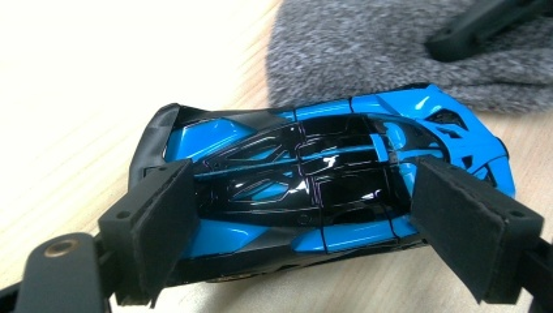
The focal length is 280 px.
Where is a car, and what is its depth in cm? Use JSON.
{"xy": [304, 170], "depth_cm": 9.2}
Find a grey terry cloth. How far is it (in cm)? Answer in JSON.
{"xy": [348, 51], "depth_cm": 15.1}
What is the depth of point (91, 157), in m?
0.143
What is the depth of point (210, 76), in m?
0.165
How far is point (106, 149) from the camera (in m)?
0.145
